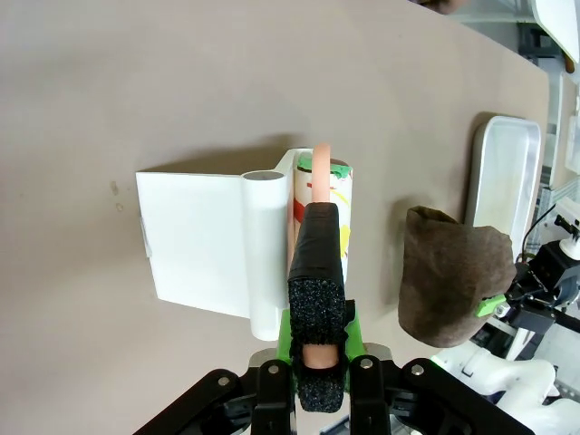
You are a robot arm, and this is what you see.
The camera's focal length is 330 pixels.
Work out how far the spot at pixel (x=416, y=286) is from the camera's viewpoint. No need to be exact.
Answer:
36 centimetres.
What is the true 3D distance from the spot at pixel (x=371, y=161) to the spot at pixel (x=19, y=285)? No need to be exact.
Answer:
34 centimetres.
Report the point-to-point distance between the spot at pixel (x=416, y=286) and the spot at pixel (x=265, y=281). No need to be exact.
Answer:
24 centimetres.
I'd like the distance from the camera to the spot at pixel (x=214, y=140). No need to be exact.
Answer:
24 centimetres.
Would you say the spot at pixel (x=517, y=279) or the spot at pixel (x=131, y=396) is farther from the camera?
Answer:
The spot at pixel (x=517, y=279).
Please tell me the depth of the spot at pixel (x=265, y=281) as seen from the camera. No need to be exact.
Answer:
19 centimetres.
